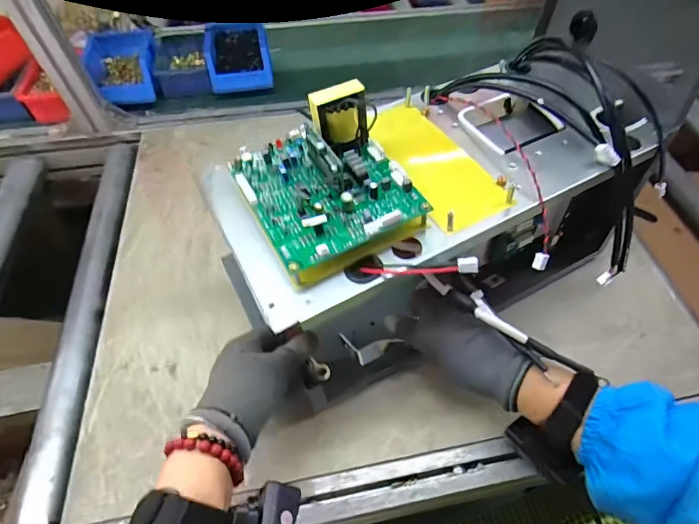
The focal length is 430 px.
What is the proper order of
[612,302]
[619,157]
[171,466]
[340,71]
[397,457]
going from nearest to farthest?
[171,466], [619,157], [397,457], [612,302], [340,71]

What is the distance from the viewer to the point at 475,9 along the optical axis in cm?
103.0

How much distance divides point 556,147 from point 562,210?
10.5 centimetres

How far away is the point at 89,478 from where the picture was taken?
0.436m

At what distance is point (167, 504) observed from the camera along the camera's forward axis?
286 mm

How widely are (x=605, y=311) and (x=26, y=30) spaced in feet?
2.802

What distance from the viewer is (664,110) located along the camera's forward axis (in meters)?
0.393

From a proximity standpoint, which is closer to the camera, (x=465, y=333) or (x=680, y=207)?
(x=465, y=333)

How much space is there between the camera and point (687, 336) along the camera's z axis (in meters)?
0.469

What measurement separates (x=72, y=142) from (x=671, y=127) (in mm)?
878

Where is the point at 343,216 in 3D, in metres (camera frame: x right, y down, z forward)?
(-0.003, -0.035, 0.348)

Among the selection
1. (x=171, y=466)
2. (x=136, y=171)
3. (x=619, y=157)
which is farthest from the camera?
(x=136, y=171)

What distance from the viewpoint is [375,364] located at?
1.594ft

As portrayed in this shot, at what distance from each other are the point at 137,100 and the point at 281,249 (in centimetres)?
64.0

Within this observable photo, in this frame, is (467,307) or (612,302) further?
(612,302)

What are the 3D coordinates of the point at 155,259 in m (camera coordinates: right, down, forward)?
(-0.249, -0.002, 0.595)

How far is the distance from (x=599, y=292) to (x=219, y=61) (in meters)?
0.752

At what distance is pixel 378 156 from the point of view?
1.254 ft

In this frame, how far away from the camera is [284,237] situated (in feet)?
1.118

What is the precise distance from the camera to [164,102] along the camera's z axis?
833 millimetres

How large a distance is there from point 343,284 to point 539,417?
8.17 inches

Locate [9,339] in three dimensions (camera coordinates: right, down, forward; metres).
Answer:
(-0.839, 0.197, 1.167)

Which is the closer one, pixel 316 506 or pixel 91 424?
pixel 316 506
